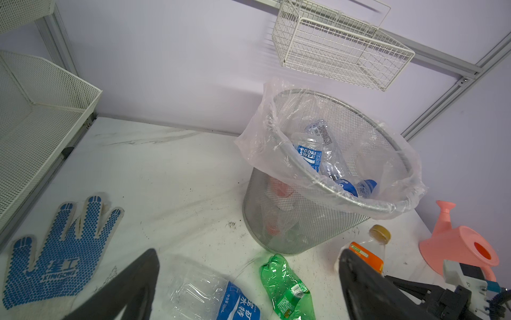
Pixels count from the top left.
finger alignment to the blue-labelled bottle at (218,296) - 6 cm left, 29 cm down
the blue-labelled bottle at (218,296) forward separation from the jaw tips along the gripper's axis - 13 cm
the blue-dotted glove at (55,255) lateral side relative to the gripper - left
remaining TCP advance to the blue-dotted glove at (55,255) - 16 cm
